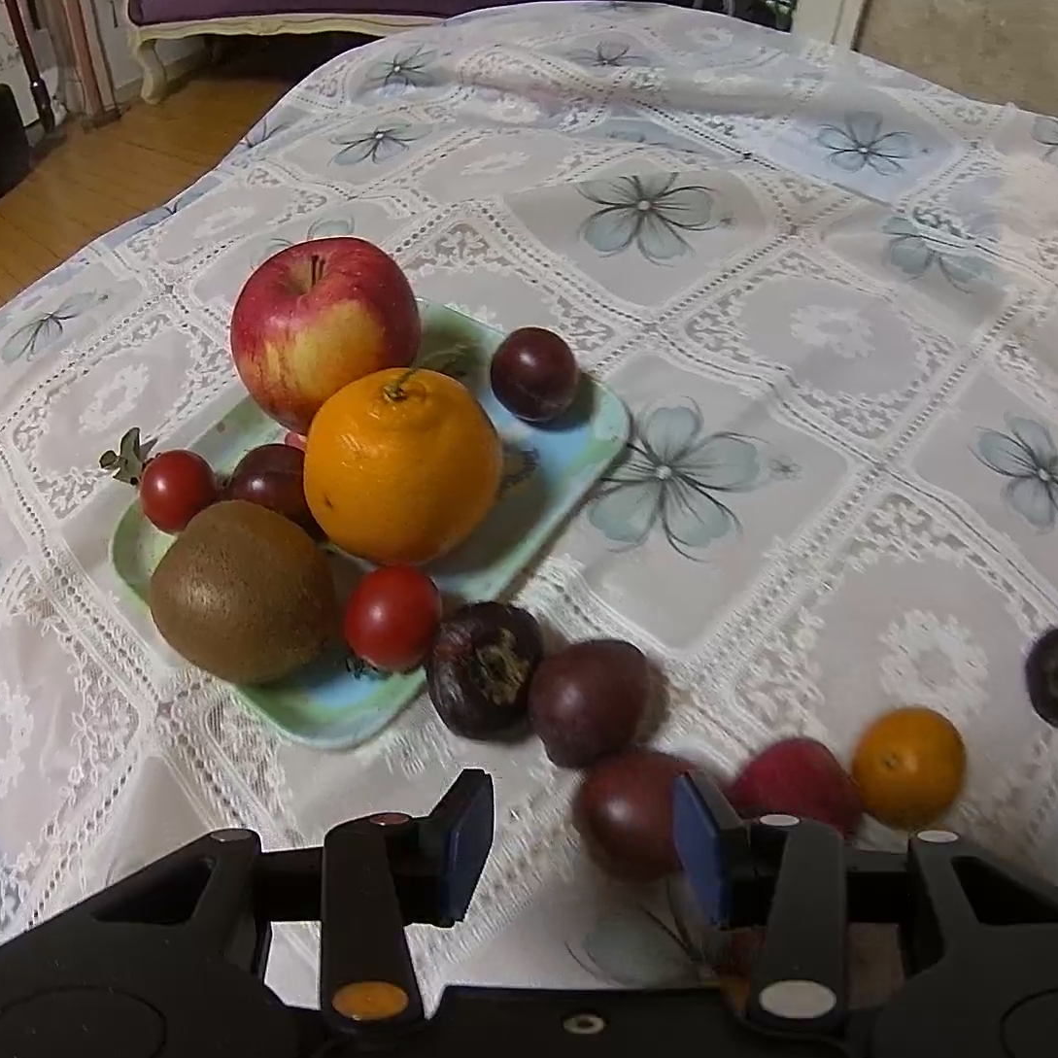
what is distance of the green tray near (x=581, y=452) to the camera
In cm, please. It's about 28.8 cm away.
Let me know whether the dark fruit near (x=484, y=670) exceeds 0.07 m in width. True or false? false
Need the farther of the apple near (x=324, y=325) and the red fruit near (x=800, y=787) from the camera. The apple is the farther one.
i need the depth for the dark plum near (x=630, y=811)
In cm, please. 19.3 cm from the camera.
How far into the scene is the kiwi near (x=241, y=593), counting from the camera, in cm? That's 20.3 cm.
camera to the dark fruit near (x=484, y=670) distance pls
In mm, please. Looks like 217 mm.
